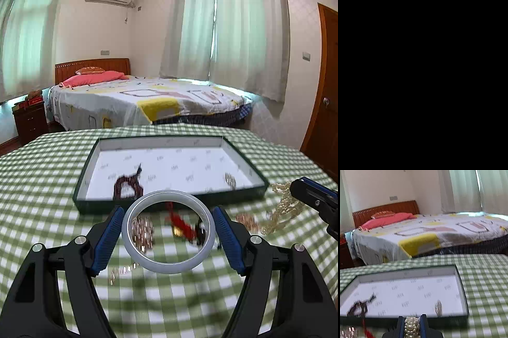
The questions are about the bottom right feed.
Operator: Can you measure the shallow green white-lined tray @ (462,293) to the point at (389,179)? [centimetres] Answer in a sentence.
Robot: The shallow green white-lined tray @ (462,293) and the point at (389,179) are 300.5 cm apart.
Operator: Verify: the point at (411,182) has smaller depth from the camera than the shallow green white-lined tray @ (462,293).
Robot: No
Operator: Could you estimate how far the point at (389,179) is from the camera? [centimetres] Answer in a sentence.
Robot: The estimated depth of the point at (389,179) from the camera is 262.4 cm.
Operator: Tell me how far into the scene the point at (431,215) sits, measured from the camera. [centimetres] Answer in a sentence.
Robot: The point at (431,215) appears at a camera distance of 256.9 cm.
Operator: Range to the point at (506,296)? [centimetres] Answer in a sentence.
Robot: The point at (506,296) sits 28.7 cm from the camera.
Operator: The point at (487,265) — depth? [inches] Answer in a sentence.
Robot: The point at (487,265) appears at a camera distance of 17.3 in.
